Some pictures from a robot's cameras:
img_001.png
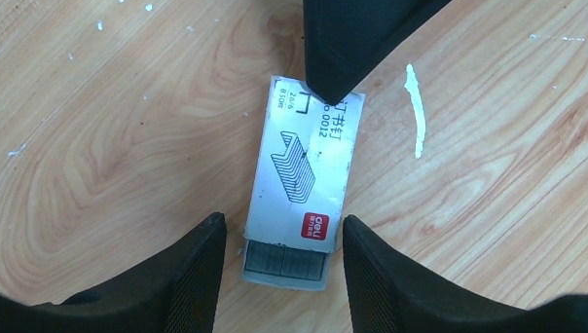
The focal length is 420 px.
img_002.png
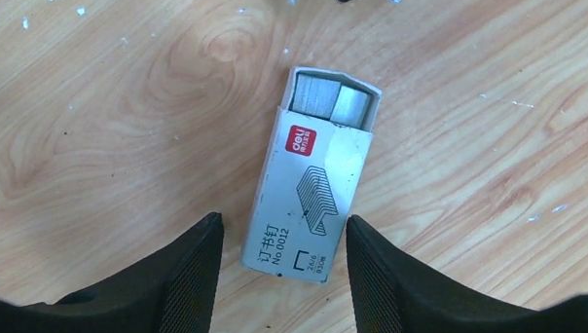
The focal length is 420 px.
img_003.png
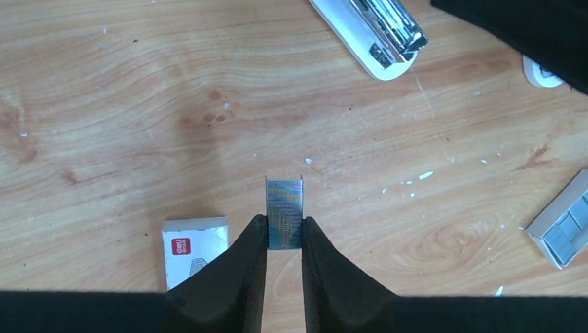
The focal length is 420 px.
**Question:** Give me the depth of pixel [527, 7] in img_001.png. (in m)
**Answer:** 0.157 metres

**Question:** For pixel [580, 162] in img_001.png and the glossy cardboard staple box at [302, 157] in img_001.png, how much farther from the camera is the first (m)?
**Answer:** 0.026 metres

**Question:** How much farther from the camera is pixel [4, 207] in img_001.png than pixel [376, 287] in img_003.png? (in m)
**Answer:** 0.061 metres

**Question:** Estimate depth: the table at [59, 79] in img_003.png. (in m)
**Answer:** 0.185 metres

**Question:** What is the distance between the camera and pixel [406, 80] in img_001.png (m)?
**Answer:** 0.155 metres

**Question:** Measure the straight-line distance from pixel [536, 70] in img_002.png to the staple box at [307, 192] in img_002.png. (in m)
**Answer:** 0.095 metres

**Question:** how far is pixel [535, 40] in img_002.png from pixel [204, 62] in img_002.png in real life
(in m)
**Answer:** 0.117 metres

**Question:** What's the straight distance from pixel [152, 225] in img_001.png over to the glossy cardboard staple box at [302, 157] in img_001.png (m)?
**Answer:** 0.061 metres

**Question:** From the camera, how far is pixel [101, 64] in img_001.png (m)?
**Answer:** 0.145 metres

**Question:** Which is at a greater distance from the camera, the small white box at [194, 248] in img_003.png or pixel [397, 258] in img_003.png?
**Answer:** pixel [397, 258] in img_003.png

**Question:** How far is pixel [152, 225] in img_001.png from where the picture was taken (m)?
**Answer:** 0.150 metres

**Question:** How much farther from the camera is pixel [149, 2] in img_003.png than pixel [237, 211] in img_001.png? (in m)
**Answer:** 0.036 metres

